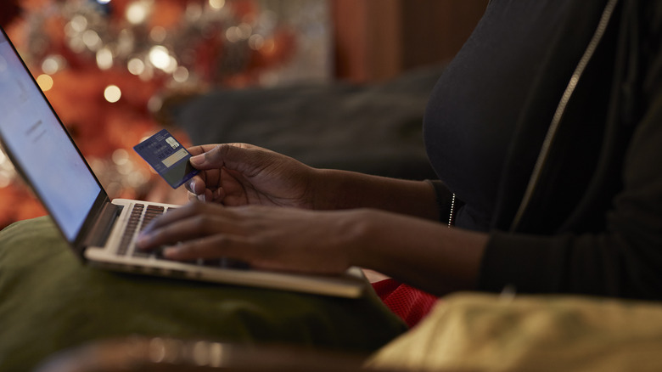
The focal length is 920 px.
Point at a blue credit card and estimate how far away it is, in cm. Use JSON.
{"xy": [167, 158], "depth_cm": 118.9}
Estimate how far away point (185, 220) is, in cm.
99.0
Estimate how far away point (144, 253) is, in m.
0.990
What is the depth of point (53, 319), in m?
0.911
